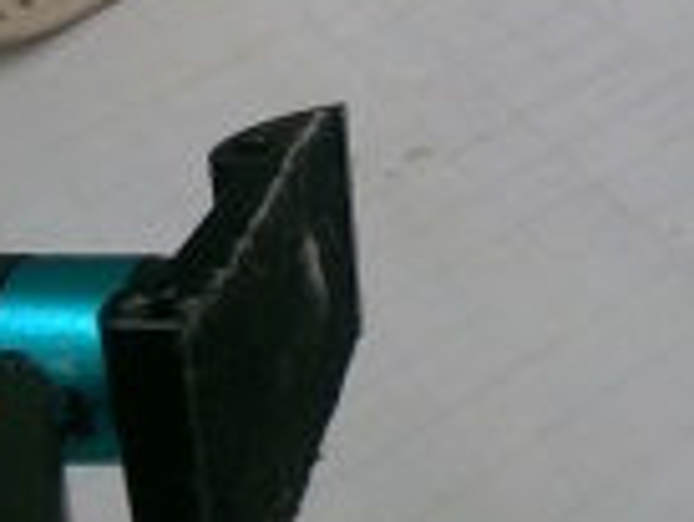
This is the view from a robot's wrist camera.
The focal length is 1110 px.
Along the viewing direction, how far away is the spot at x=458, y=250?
About 29.3 centimeters.

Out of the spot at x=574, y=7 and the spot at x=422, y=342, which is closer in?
The spot at x=422, y=342.

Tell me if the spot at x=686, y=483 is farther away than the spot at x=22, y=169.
No.

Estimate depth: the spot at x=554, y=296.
About 27.1 centimeters.

